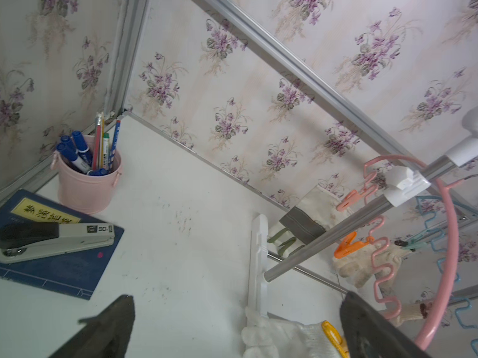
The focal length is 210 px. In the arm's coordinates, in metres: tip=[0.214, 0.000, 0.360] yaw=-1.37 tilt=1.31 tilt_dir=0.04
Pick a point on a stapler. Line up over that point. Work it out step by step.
Stapler: at (52, 241)
Where the gripper would land: below the image
Gap right in the image ≈ -0.146 m
Gap up in the image ≈ 0.141 m
Image right, in the arm's axes = (cos(yaw), sin(yaw)) = (cos(-1.37), sin(-1.37)) = (0.199, -0.980)
Image up, in the arm's axes = (-sin(yaw), cos(yaw)) = (0.980, 0.199)
Move = gap right × image right + gap up × image up = -0.146 × (0.199, -0.980) + 0.141 × (0.980, 0.199) = (0.109, 0.171) m
Target = tip + move = (0.214, 0.000) + (0.109, 0.171) = (0.323, 0.171) m
Distance to move = √(0.109² + 0.171²) = 0.203 m
Lined up before the move (within 0.02 m)? 0.203 ≥ 0.02, so no
